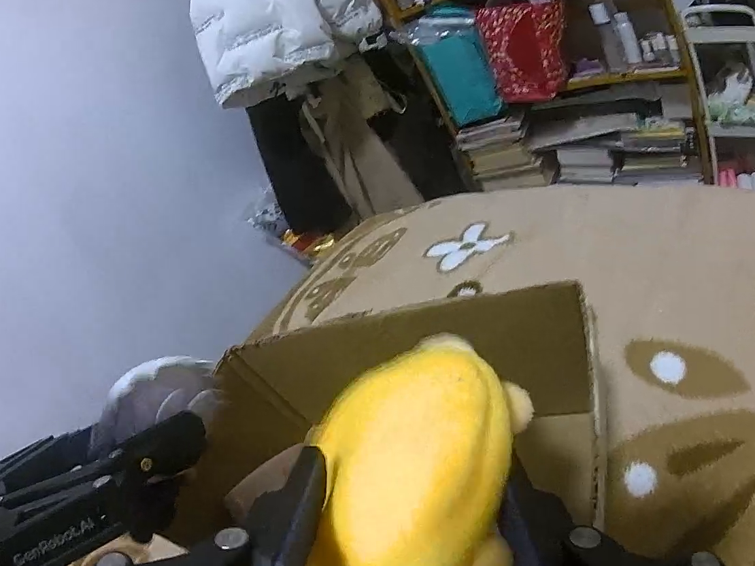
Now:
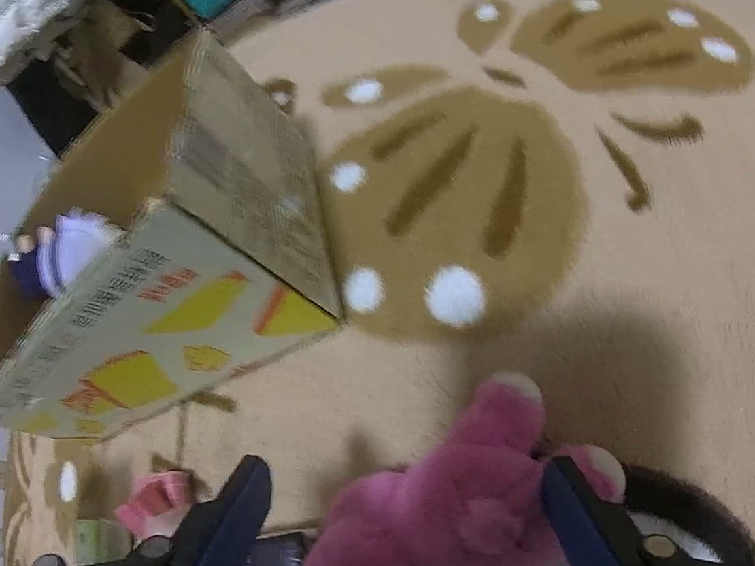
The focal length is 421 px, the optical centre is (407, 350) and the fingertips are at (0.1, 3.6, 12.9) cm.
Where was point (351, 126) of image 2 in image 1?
[650, 410]
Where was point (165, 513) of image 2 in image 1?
out of view
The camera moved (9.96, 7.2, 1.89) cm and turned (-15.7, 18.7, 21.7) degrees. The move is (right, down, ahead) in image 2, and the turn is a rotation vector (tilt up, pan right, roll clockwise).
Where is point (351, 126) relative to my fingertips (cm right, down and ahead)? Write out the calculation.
Match in image 1: (650, 410)
Lens distortion: too large to triangulate
Depth ≈ 24.3 cm
Right of the camera ≈ -3.6 cm
Down from the camera ≈ -14.5 cm
Offset = (right, down, depth) - fingertips = (-3.6, -14.5, 24.3) - (0.1, 3.6, 12.9) = (-3.7, -18.1, 11.4) cm
Between the fingers? no
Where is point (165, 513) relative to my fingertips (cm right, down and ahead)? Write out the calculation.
Match in image 1: out of view, so can't triangulate
Depth ≈ 17.7 cm
Right of the camera ≈ -12.4 cm
Down from the camera ≈ 8.4 cm
Offset = (right, down, depth) - fingertips = (-12.4, 8.4, 17.7) - (0.1, 3.6, 12.9) = (-12.5, 4.8, 4.8) cm
Between the fingers? no
